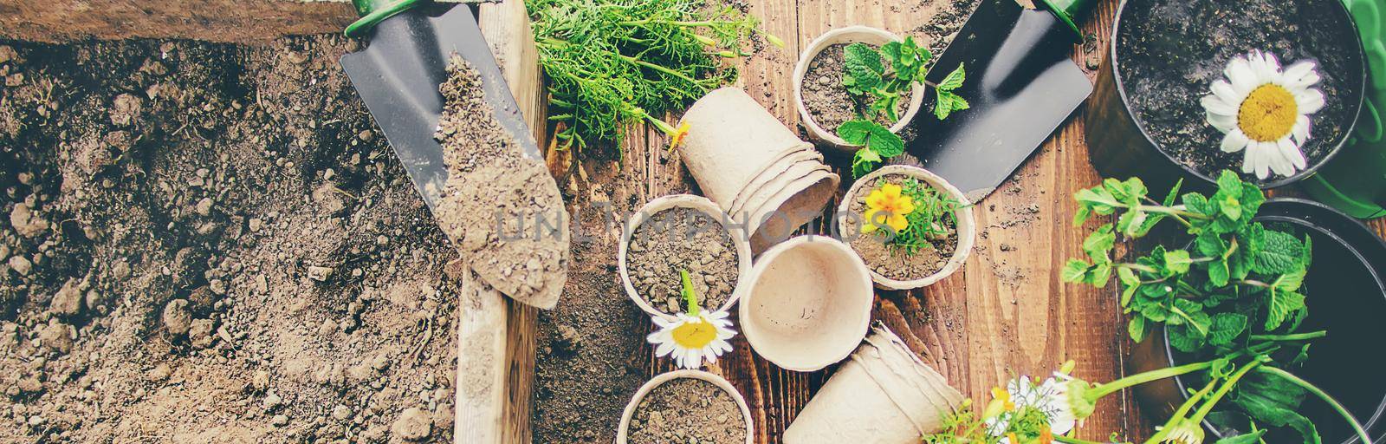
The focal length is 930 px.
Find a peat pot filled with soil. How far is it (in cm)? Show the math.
Position in the image: (907, 226)
Edges: (842, 201), (970, 251)
Span in the image = sqrt((970 - 842)^2 + (251 - 201)^2) = 137 px
Actual span: about 6.5 cm
Depth = focal length * actual span / span in the image = 930 * 6.5 / 137 = 44.1 cm
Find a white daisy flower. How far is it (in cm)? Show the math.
Position in the image: (1265, 111)
Edges: (1258, 52), (1272, 171)
Span in the image = sqrt((1272 - 1258)^2 + (171 - 52)^2) = 120 px
Actual span: about 5.0 cm
Depth = focal length * actual span / span in the image = 930 * 5.0 / 120 = 38.8 cm
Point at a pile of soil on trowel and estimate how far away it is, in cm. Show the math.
Position in the image: (498, 198)
Edges: (448, 64), (542, 305)
Span in the image = sqrt((542 - 448)^2 + (305 - 64)^2) = 259 px
Actual span: about 10.5 cm
Depth = focal length * actual span / span in the image = 930 * 10.5 / 259 = 37.7 cm
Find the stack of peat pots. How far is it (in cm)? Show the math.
Position in the image: (754, 166)
Edges: (693, 104), (808, 221)
Span in the image = sqrt((808 - 693)^2 + (221 - 104)^2) = 164 px
Actual span: about 7.5 cm
Depth = focal length * actual span / span in the image = 930 * 7.5 / 164 = 42.5 cm
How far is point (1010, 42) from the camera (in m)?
0.461
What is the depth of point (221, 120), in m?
0.423
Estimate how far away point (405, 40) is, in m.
0.395
